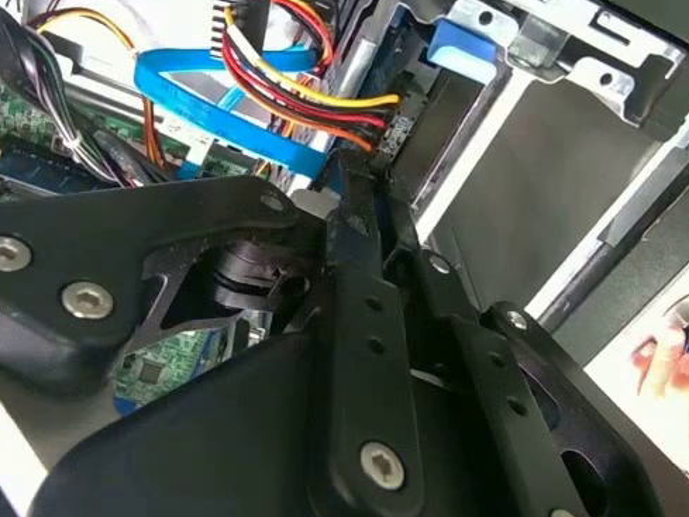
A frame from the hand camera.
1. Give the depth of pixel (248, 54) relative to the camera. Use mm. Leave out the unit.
146
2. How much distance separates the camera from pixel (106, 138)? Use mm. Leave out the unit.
238
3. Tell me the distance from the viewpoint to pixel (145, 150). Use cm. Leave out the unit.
25.7
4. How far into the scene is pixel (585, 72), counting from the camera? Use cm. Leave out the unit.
13.8
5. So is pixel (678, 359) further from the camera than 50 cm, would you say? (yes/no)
No
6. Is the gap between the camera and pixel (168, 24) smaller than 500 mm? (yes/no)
Yes
